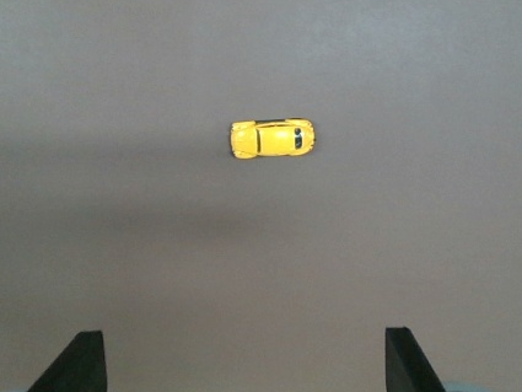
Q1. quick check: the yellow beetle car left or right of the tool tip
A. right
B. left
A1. A. right

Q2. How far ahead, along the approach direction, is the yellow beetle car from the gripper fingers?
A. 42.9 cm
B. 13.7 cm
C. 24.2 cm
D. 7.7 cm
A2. A. 42.9 cm

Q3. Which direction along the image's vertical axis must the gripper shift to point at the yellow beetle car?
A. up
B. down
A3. A. up

